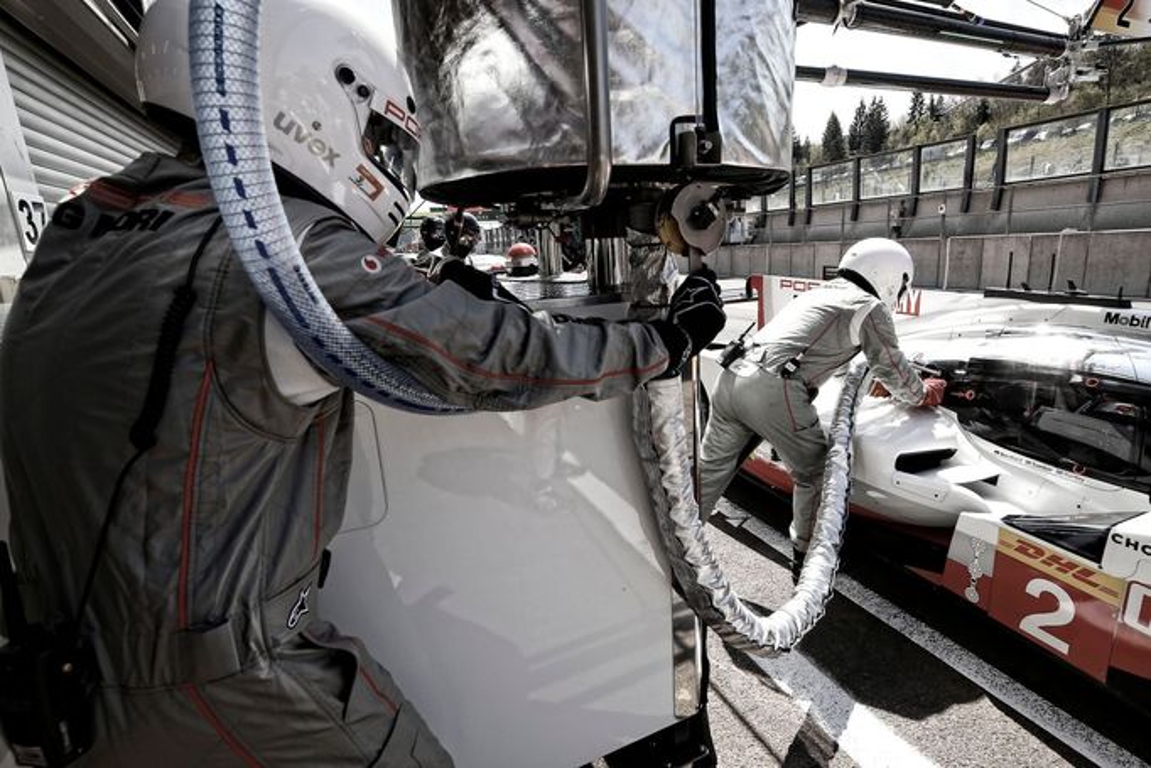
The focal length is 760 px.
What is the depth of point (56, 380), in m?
0.91
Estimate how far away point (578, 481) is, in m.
1.27
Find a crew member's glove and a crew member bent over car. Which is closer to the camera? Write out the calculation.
Crew member's glove: pixel (691, 321), depth ≈ 114.6 cm
Crew member bent over car: pixel (802, 370), depth ≈ 255.7 cm
Compare the depths: 114.6 < 255.7
Answer: crew member's glove
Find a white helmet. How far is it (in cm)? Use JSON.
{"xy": [881, 267], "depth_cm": 265.9}
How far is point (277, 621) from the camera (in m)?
0.95
